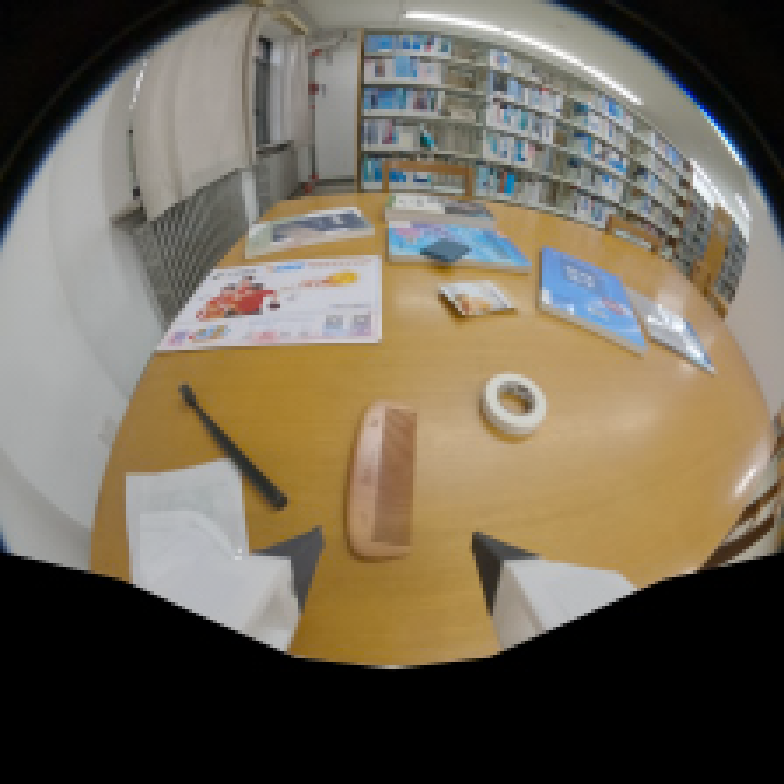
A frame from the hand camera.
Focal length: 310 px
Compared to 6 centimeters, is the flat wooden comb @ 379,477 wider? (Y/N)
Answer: N
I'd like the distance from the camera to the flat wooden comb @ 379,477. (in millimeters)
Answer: ~236 millimeters
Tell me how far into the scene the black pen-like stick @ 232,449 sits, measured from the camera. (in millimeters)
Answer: ~242 millimeters
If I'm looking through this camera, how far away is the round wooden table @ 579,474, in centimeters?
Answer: ~24.0 centimeters
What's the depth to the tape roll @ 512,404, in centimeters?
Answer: ~29.1 centimeters
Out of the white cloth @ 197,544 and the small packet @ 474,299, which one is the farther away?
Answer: The small packet
